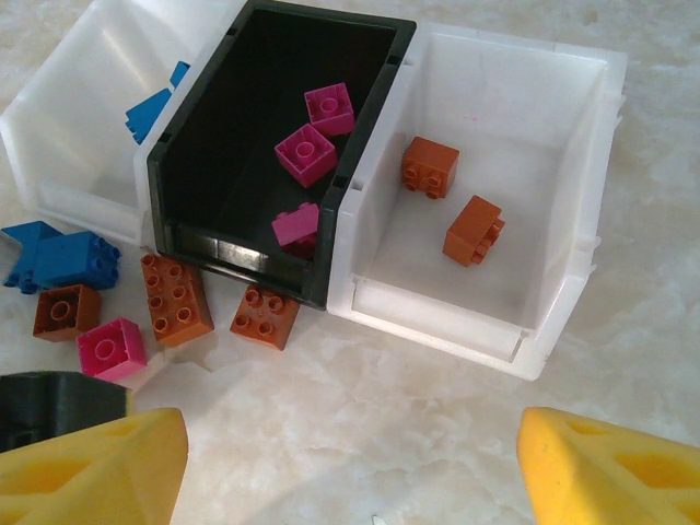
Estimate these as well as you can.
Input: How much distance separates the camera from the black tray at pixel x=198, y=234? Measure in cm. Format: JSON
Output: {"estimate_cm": 26.5}
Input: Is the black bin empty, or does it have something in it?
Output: It has pink blocks inside
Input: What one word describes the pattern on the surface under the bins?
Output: Marbled
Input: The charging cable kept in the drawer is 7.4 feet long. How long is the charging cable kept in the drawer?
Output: The charging cable is 7.4 feet long.
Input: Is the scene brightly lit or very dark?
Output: Brightly lit
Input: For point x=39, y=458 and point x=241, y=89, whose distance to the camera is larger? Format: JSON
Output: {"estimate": "point x=241, y=89"}
